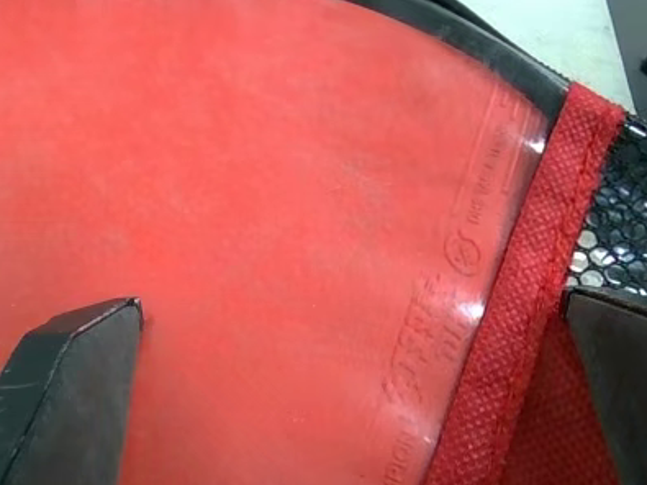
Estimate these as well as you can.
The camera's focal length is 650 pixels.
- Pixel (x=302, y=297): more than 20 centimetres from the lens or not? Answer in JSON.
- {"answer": false}
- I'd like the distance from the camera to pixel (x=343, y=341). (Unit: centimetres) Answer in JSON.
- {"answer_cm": 10.9}
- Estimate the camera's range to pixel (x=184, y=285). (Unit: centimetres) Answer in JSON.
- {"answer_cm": 11.2}
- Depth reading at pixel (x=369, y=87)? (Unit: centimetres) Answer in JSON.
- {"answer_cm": 13.3}
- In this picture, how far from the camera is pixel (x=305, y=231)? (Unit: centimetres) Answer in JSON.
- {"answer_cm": 11.8}
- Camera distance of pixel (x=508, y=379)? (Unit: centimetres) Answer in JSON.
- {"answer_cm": 10.5}
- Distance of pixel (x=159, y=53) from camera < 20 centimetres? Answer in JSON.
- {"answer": true}
